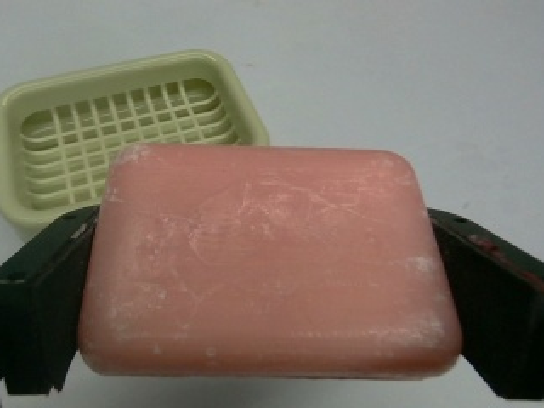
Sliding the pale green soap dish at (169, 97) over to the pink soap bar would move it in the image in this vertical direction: down.
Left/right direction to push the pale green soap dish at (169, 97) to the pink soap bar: right.
